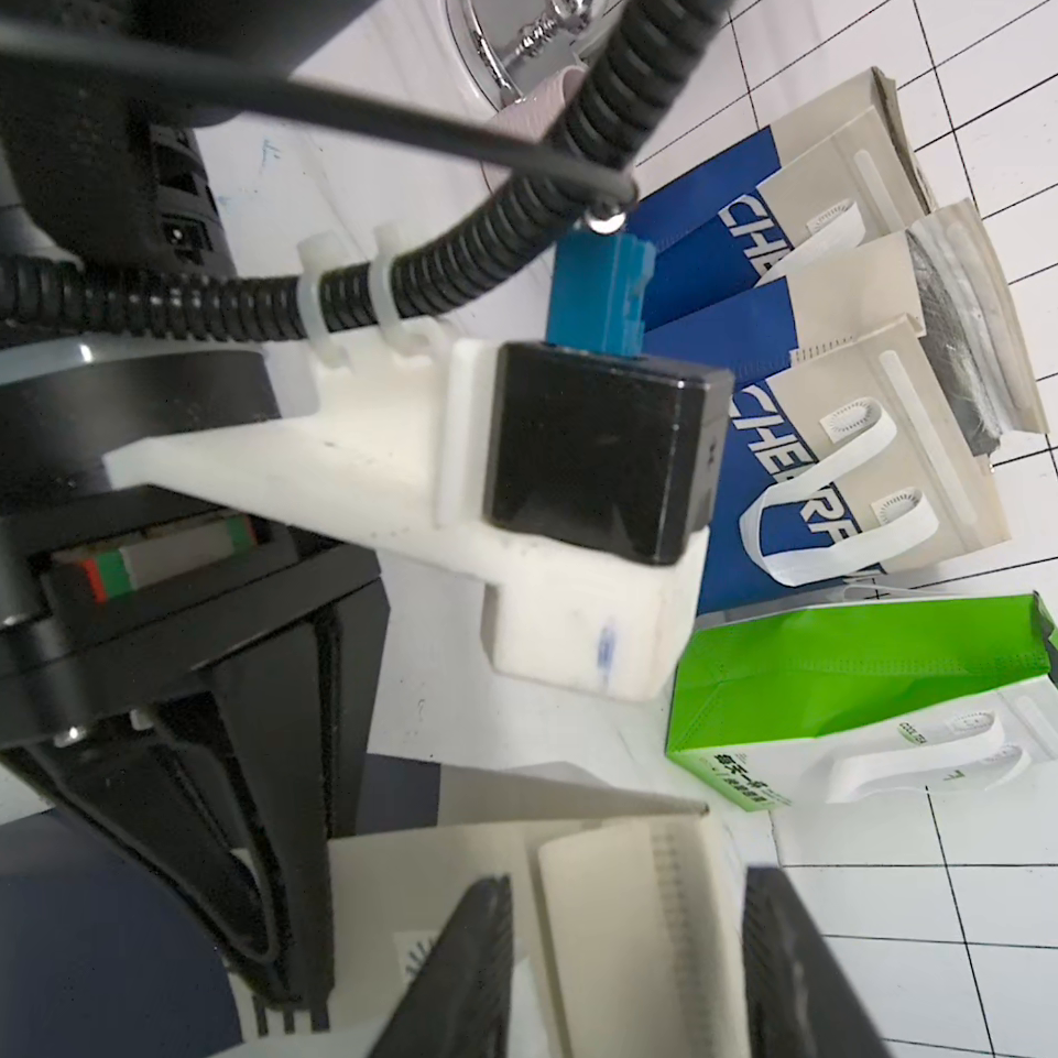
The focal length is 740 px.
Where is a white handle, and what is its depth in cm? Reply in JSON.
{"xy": [870, 774], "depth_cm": 48.1}
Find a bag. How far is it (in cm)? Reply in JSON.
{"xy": [833, 705], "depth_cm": 49.7}
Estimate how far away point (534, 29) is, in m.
0.619
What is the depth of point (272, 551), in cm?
13.8
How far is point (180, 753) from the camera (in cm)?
15.0
